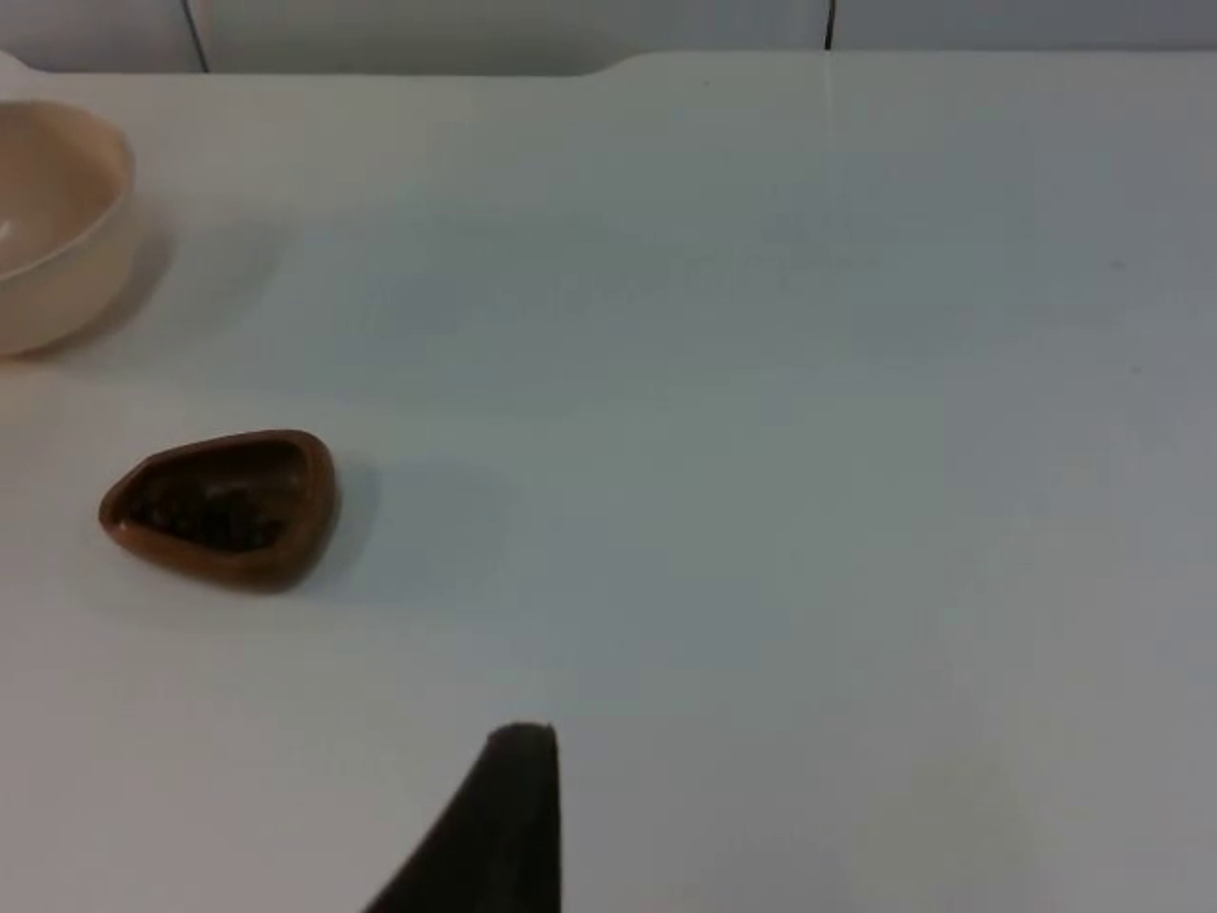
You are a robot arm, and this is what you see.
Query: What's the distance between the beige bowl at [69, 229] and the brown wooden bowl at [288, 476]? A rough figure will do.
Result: 226 millimetres
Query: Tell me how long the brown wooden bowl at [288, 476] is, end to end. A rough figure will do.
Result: It comes to about 96 millimetres.
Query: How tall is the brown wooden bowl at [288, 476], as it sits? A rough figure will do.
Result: It stands 26 millimetres high.
